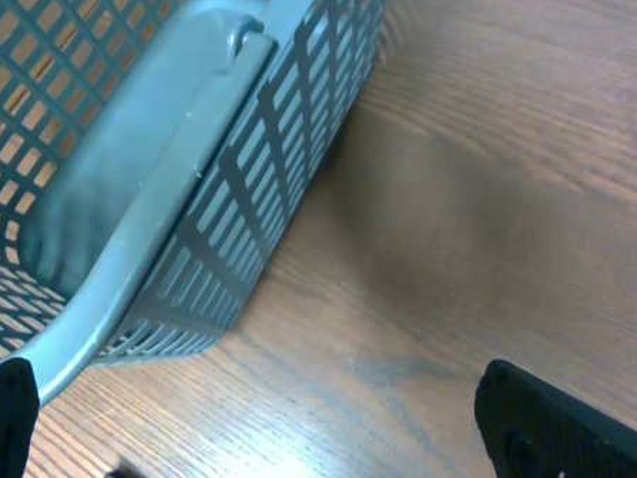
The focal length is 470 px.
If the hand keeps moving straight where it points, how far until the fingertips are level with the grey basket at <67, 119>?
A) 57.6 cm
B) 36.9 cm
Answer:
B
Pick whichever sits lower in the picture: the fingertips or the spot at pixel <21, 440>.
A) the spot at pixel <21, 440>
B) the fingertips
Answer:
A
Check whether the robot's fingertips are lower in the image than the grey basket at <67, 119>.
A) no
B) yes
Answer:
B
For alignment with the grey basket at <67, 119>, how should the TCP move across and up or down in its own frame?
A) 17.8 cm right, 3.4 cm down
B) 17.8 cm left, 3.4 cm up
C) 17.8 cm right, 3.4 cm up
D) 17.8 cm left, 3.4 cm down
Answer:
D
